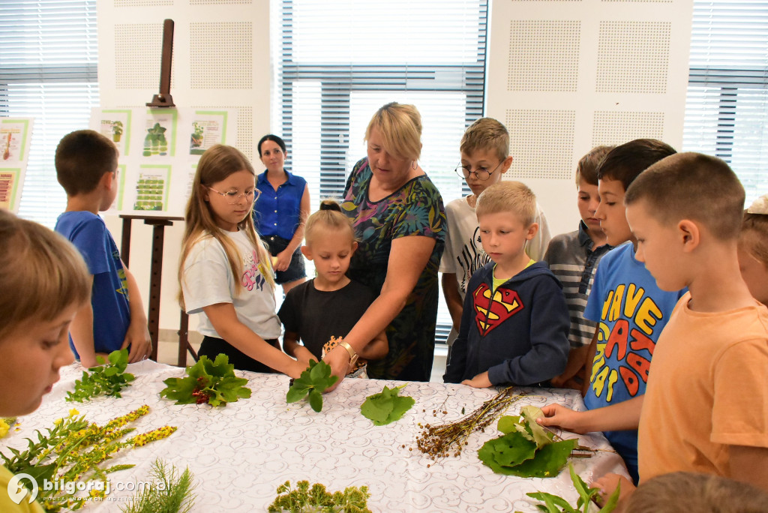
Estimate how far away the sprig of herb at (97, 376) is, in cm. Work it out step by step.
Edges: (65, 397), (128, 355)
Real span ≈ 22.3 cm
Span in the image = √((128 − 65)² + (397 − 355)²) = 76 px
Focal length ≈ 500 px
Distance = focal length × real span ÷ span in the image = 500 × 22.3 ÷ 76 = 146.7 cm
